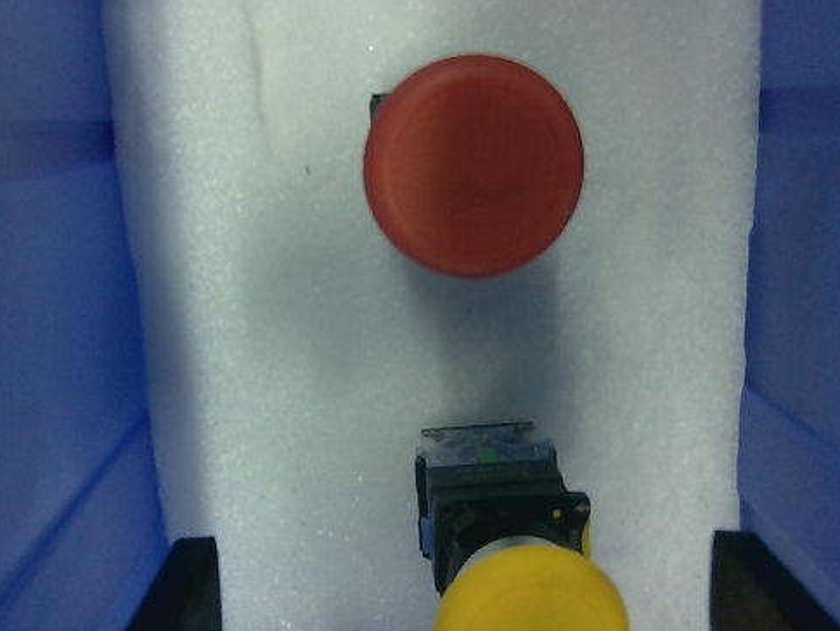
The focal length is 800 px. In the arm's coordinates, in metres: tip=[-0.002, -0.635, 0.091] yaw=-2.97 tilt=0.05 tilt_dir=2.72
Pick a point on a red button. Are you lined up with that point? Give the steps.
Red button: at (473, 153)
Going straight down, the gripper lands at: (452, 524)
Gap right in the image ≈ 0.002 m
Gap up in the image ≈ 0.079 m
Image right, in the arm's axes = (cos(yaw), sin(yaw)) = (cos(-2.97), sin(-2.97)) = (-0.985, -0.171)
Image up, in the arm's axes = (-sin(yaw), cos(yaw)) = (0.171, -0.985)
Move = gap right × image right + gap up × image up = 0.002 × (-0.985, -0.171) + 0.079 × (0.171, -0.985) = (0.012, -0.078) m
New position = tip + move = (-0.002, -0.635) + (0.012, -0.078) = (0.010, -0.713) m
Distance to move = √(0.012² + (-0.078)²) = 0.079 m
Lined up (within 0.02 m)? 0.079 ≥ 0.02, so no
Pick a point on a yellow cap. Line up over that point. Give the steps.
Yellow cap: at (532, 612)
Going straight down, the gripper lands at: (452, 524)
Gap right in the image ≈ 0.013 m
Gap up in the image ≈ -0.007 m
Image right, in the arm's axes = (cos(yaw), sin(yaw)) = (cos(-2.97), sin(-2.97)) = (-0.985, -0.171)
Image up, in the arm's axes = (-sin(yaw), cos(yaw)) = (0.171, -0.985)
Move = gap right × image right + gap up × image up = 0.013 × (-0.985, -0.171) + (-0.007) × (0.171, -0.985) = (-0.014, 0.005) m
New position = tip + move = (-0.002, -0.635) + (-0.014, 0.005) = (-0.016, -0.630) m
Distance to move = √((-0.014)² + 0.005²) = 0.015 m
Lined up before moving (within 0.02 m)? 0.015 < 0.02, so yes
